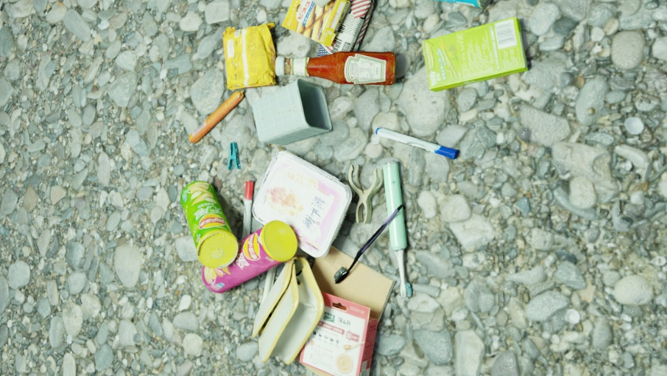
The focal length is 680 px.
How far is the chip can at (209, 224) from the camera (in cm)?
123.0
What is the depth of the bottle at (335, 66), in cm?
115.7
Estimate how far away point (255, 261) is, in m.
1.16
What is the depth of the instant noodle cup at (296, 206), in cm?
118.9
